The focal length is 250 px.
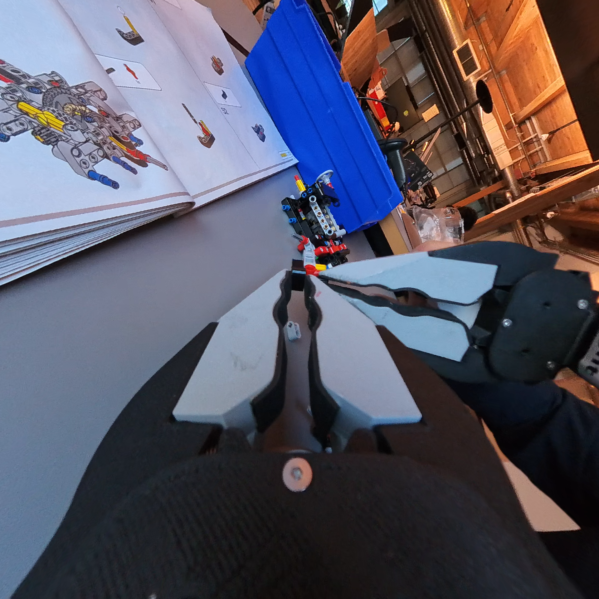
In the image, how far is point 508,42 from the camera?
13.767 feet

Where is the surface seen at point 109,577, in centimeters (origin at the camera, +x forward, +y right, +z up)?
(3.8, -2.9, -4.2)

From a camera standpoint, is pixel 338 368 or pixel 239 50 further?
pixel 239 50

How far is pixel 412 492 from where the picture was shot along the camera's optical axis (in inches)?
1.87

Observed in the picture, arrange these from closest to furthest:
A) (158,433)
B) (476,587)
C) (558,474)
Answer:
(476,587)
(158,433)
(558,474)

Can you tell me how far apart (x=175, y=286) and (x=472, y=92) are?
7.158 metres

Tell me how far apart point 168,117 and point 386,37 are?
11.797 feet

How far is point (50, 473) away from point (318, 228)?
0.275 metres

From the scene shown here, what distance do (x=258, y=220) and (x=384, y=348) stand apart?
0.186m

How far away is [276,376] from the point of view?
0.245 feet

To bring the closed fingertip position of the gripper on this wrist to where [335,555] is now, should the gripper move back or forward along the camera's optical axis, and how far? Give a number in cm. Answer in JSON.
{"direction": "back", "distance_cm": 11.2}

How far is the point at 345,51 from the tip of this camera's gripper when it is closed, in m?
0.825

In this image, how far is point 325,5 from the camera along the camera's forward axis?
2181mm

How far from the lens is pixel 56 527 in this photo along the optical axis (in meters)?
0.076

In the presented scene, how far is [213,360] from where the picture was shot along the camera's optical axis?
80mm

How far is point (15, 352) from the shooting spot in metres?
0.083

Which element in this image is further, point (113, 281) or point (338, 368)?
point (113, 281)

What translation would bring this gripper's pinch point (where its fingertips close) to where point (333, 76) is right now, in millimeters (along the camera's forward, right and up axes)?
(154, 42, 257)

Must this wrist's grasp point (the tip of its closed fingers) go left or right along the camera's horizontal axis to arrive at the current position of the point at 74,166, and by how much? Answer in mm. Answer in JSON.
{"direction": "left", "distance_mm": 95}

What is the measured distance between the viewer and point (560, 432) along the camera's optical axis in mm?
291

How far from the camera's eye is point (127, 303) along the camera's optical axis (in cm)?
11.6

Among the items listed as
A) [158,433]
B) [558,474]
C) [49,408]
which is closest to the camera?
[158,433]

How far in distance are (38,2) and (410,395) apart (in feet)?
0.708

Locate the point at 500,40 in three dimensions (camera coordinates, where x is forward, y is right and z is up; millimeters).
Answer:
(4501, 3595, 4646)

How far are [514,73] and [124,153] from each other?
24.145 ft

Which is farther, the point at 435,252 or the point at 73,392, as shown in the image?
the point at 435,252

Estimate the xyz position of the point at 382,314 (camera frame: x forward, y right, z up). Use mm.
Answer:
(153, 51, -9)
